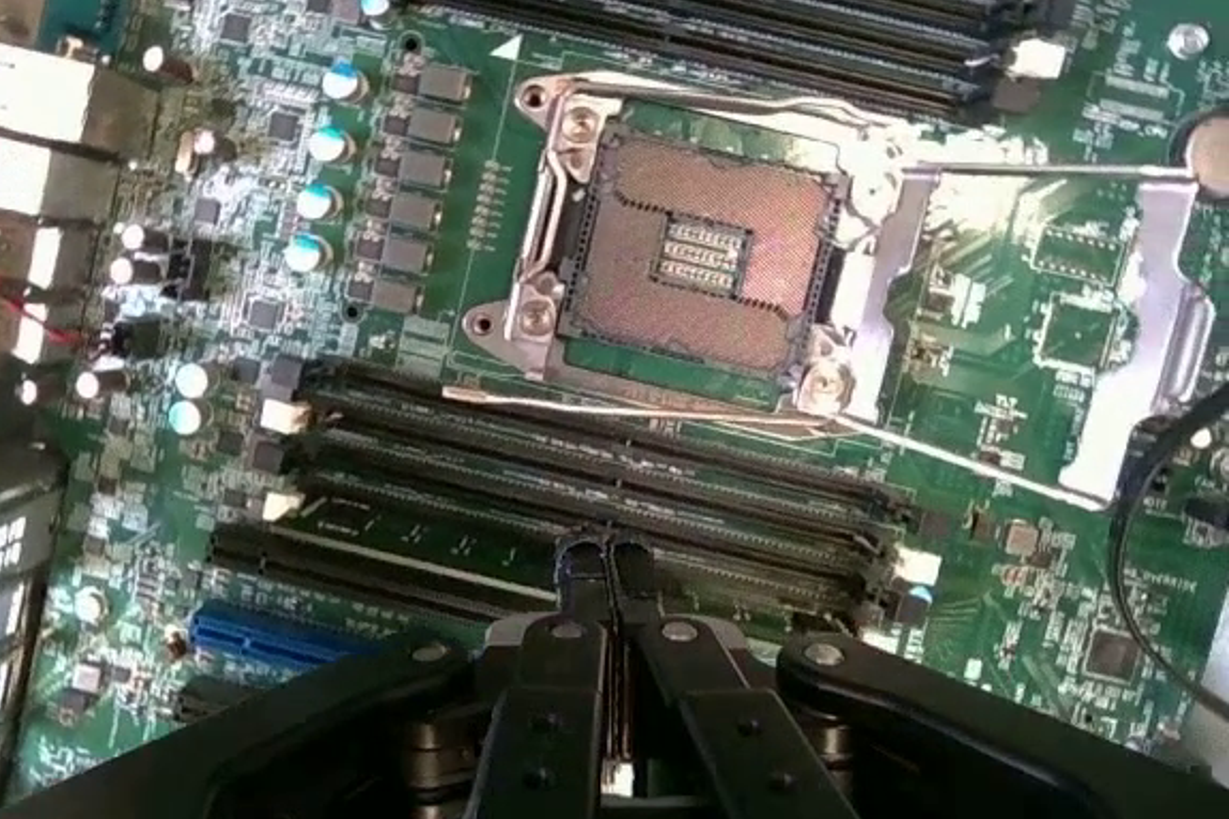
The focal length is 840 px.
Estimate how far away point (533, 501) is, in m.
0.20
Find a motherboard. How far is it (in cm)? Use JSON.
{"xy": [755, 221], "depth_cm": 19.9}
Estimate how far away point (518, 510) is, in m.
0.20
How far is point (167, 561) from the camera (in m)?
0.21
